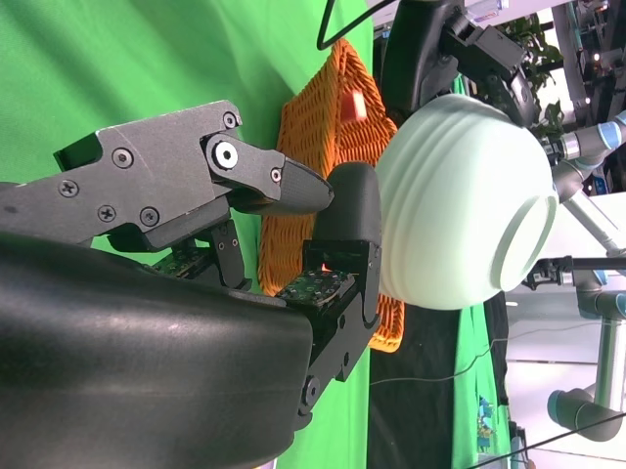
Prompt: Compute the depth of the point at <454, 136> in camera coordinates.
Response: 0.248m

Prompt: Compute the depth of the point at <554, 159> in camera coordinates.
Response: 1.133m

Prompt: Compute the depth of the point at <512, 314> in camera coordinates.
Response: 1.644m

